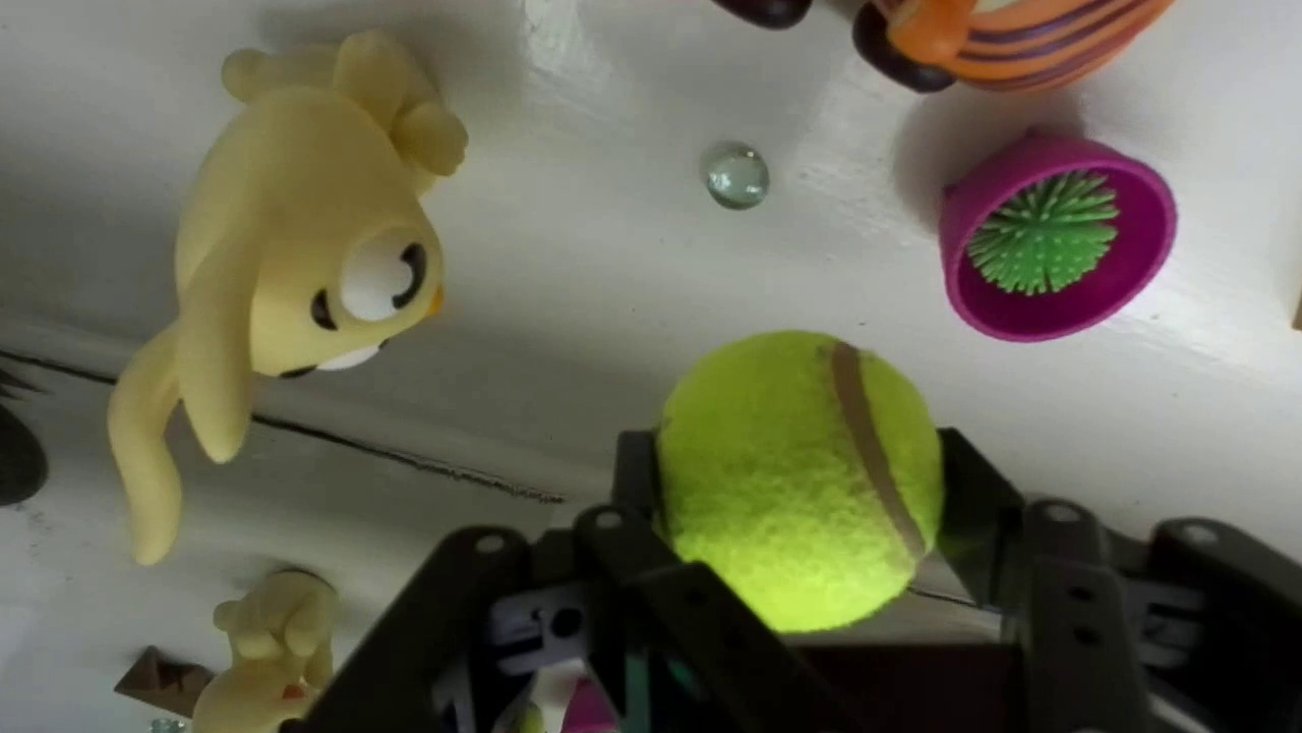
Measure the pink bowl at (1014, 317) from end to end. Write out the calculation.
Physical span ≈ 5.8 cm
Edge pixels: (992, 155), (1111, 314)
Apparent span = √((1111 - 992)² + (314 - 155)²) = 199 px
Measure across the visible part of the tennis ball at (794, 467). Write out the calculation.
Physical span ≈ 5.5 cm
Edge pixels: (682, 380), (917, 563)
Apparent span = √((917 - 682)² + (563 - 380)²) = 298 px
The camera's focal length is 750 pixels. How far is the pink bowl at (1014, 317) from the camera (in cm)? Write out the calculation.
Depth = focal length · physical span / apparent span = 750 · 5.8 / 199 = 21.9 cm
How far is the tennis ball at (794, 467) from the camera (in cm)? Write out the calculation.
Depth = focal length · physical span / apparent span = 750 · 5.5 / 298 = 13.8 cm
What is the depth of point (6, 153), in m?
0.229
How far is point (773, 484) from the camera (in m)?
0.131
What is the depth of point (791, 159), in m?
0.225
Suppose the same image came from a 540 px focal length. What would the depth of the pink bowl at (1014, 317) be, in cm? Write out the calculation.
Depth = focal length · physical span / apparent span = 540 · 5.8 / 199 = 15.7 cm
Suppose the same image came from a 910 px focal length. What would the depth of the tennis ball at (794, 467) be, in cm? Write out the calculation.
Depth = focal length · physical span / apparent span = 910 · 5.5 / 298 = 16.8 cm
